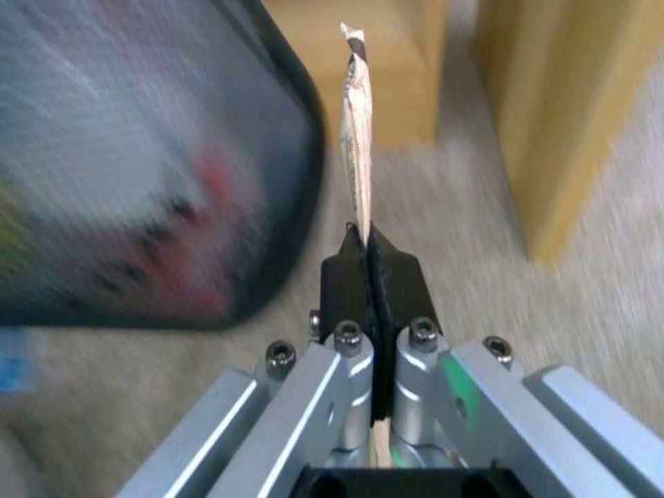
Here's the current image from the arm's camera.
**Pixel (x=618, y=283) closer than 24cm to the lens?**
no

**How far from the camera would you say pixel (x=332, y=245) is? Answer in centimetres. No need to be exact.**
41

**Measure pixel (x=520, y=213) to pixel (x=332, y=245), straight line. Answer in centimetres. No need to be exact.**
22

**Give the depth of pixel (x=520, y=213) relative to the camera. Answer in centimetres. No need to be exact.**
39

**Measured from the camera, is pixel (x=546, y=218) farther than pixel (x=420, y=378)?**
yes

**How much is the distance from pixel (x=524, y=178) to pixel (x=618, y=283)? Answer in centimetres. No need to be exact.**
12

